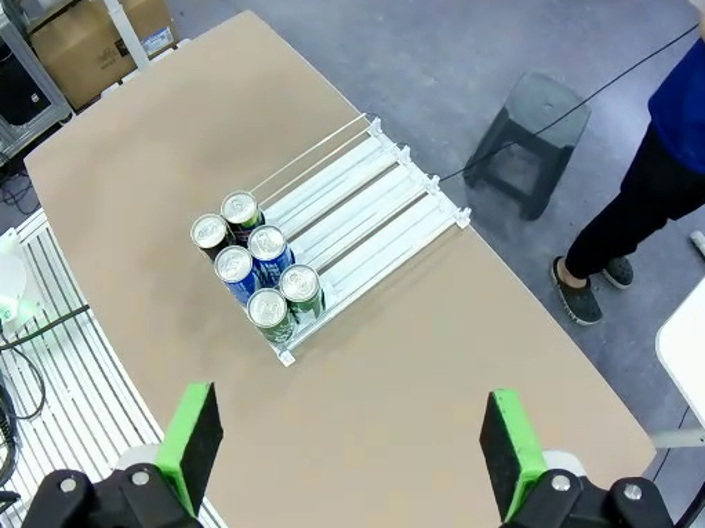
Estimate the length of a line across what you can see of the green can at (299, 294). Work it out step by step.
Real size ≈ 4.6 cm
Edge pixels: (286, 299), (320, 287)
Size in the image = √((320 − 286)² + (299 − 287)²) = 36 px
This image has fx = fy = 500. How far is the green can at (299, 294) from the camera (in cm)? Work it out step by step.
Distance = focal length × real size ÷ size in the image = 500 × 4.6 ÷ 36 = 63.9 cm
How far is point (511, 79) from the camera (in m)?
2.012
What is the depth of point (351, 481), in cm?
68.0
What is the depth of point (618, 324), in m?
1.668
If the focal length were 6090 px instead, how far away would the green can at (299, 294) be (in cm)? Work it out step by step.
Distance = focal length × real size ÷ size in the image = 6090 × 4.6 ÷ 36 = 778.2 cm
